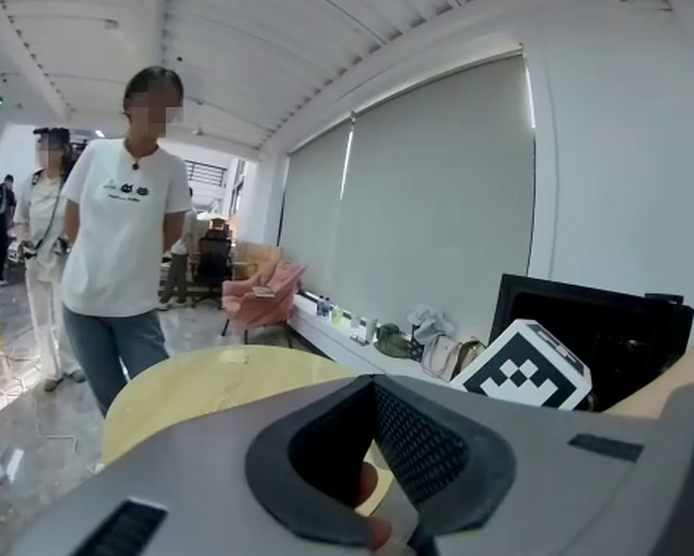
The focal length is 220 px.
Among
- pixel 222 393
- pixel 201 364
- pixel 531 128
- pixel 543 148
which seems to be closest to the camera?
pixel 222 393

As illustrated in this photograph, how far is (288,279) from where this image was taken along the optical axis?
7.018 ft

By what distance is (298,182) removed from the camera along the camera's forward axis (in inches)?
116.27

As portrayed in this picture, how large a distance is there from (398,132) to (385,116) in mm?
301

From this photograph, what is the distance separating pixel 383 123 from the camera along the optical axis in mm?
1710

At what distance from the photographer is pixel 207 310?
2.776 meters

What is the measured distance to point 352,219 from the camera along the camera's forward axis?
6.507 feet

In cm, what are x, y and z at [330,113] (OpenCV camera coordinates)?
(-22.0, -189.1, 219.2)

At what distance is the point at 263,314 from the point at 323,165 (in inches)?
71.32

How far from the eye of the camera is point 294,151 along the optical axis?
316.4 centimetres

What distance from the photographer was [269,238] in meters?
3.354

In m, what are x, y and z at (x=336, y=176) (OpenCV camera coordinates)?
(-0.121, -1.074, 2.220)

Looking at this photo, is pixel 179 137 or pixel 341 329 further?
pixel 179 137

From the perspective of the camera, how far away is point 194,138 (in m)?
2.935

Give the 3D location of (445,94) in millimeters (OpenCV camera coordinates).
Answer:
(696, -1346, 1226)

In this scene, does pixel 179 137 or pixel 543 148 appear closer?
pixel 543 148

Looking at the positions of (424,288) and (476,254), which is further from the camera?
(424,288)

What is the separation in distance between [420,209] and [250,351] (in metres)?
1.307

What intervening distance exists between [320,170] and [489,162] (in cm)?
196.5

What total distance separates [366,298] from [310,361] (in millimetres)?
1198

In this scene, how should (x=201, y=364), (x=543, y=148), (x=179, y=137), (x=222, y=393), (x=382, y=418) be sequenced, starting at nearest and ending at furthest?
(x=382, y=418), (x=222, y=393), (x=201, y=364), (x=543, y=148), (x=179, y=137)

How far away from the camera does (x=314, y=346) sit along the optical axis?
213.3cm

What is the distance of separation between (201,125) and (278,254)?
247.7cm
